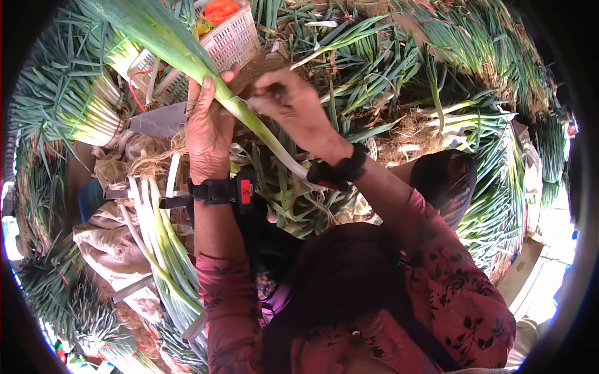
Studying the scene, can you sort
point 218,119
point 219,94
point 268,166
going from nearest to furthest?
point 219,94 → point 218,119 → point 268,166

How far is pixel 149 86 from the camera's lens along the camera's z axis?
45.3 cm

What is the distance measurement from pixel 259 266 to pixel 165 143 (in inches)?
23.95

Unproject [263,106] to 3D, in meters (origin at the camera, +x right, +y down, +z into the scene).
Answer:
(-0.037, -0.099, 0.235)

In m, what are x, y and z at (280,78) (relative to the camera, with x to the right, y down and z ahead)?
(-0.014, -0.136, 0.225)

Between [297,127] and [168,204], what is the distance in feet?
1.054

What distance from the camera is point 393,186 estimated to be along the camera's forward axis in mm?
257

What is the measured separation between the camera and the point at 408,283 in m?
0.210

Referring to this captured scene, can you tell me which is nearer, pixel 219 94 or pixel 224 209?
pixel 219 94

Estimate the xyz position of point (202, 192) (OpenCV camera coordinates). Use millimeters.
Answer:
(-130, 15, 257)

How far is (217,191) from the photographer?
26.0 cm

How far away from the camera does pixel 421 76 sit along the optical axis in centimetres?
77.8

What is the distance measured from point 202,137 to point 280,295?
327 mm

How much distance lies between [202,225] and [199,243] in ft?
0.120

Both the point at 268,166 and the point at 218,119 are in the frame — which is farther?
the point at 268,166

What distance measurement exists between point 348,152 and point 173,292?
735 mm

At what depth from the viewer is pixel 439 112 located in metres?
0.600

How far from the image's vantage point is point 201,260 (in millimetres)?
259

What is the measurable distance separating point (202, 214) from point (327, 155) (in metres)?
0.197

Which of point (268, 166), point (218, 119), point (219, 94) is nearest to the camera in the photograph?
point (219, 94)

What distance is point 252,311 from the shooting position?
257mm

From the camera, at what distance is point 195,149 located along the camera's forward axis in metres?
0.238

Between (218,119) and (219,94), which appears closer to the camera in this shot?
(219,94)
